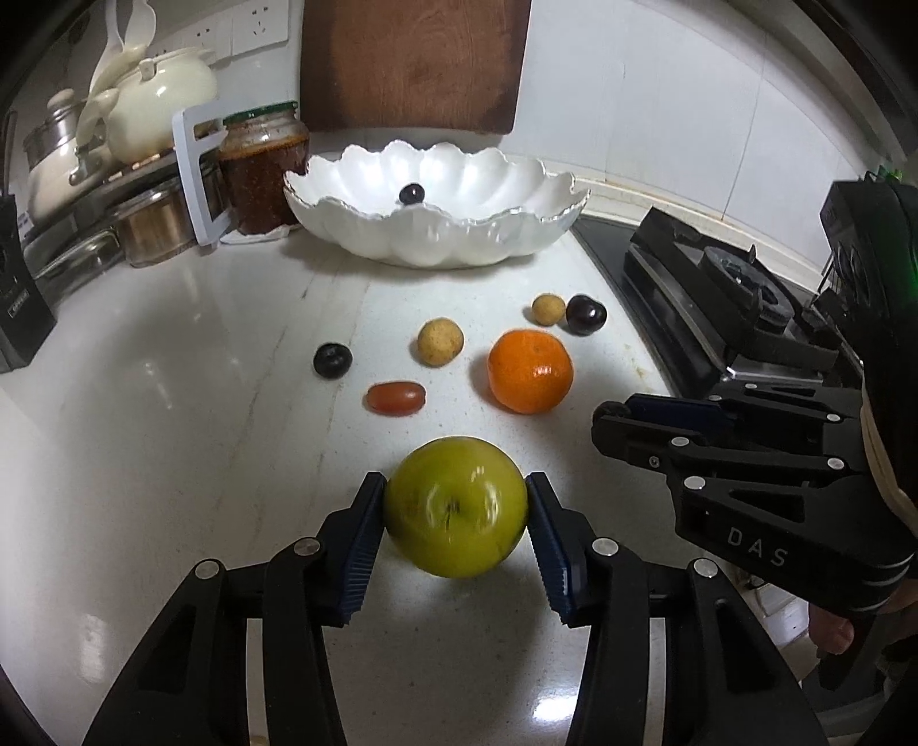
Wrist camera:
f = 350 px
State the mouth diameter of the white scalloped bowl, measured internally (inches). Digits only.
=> 10.7
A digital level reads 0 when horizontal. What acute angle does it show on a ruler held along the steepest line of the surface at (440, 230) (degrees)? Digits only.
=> 65
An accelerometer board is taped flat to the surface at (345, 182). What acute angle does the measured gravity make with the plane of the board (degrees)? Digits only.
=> 33
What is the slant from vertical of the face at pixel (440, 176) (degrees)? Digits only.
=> 42
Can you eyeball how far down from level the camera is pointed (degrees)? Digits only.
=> 46
